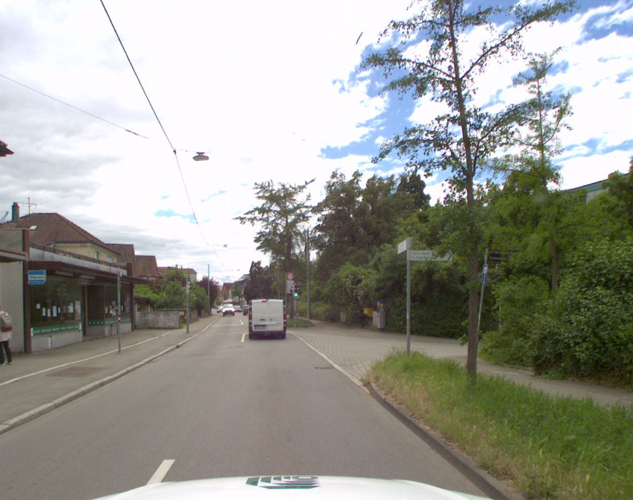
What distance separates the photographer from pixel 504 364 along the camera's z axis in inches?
513

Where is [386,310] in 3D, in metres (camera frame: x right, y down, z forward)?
(4.36, 3.92, 28.70)

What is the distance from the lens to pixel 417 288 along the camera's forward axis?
24.9m

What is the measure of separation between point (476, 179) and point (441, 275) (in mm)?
18215

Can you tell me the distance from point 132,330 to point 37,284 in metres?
13.1

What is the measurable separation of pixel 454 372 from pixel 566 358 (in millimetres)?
3430

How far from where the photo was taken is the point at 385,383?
24.6 feet

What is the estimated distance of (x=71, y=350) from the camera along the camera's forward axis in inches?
640

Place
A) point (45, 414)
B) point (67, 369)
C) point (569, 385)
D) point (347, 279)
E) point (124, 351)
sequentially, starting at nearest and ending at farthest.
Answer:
point (45, 414) < point (569, 385) < point (67, 369) < point (124, 351) < point (347, 279)

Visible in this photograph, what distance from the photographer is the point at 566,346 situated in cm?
968

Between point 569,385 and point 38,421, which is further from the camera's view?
point 569,385

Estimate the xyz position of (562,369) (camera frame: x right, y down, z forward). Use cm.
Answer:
(525, 257, 981)

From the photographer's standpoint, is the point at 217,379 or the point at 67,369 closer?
the point at 217,379

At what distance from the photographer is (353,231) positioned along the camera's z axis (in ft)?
119

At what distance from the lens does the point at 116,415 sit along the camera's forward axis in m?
6.52

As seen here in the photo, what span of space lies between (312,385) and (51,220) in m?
40.4

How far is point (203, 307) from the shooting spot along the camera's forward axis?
189ft

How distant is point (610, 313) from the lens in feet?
28.8

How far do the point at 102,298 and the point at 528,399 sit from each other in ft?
74.6

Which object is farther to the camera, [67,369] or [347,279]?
[347,279]

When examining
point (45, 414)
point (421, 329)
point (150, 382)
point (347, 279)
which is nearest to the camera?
point (45, 414)

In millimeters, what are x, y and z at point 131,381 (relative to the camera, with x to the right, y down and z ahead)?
(-4476, 3105, 9963)

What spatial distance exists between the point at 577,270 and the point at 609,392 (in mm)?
3398
